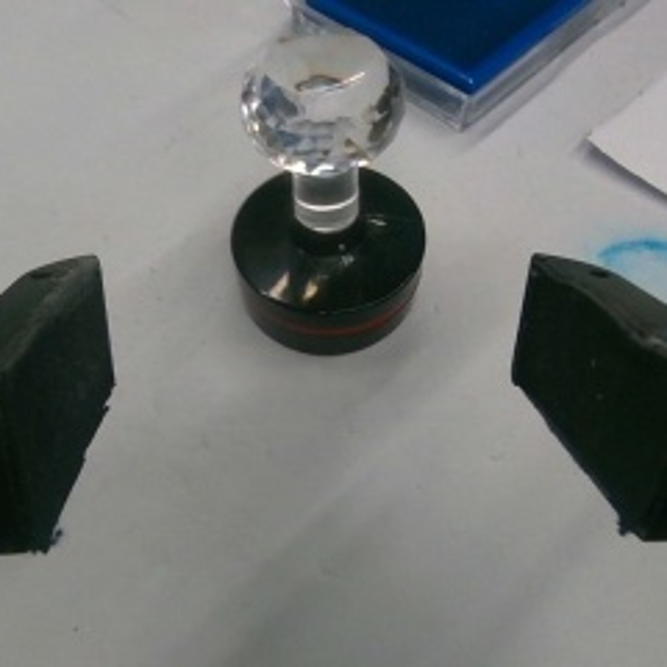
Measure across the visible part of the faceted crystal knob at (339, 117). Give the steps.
Real span ~ 3.0 cm
Edges: (269, 159), (399, 83)
Span in the image = sqrt((399 - 269)**2 + (159 - 83)**2) = 151 px
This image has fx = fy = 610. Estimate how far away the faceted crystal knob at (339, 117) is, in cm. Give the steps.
Depth = focal length * real span / span in the image = 610 * 3.0 / 151 = 12.1 cm
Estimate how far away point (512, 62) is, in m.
0.205
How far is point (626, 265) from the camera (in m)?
0.178
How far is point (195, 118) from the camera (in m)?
0.222
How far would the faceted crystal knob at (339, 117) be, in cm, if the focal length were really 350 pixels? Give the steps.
Depth = focal length * real span / span in the image = 350 * 3.0 / 151 = 7.0 cm
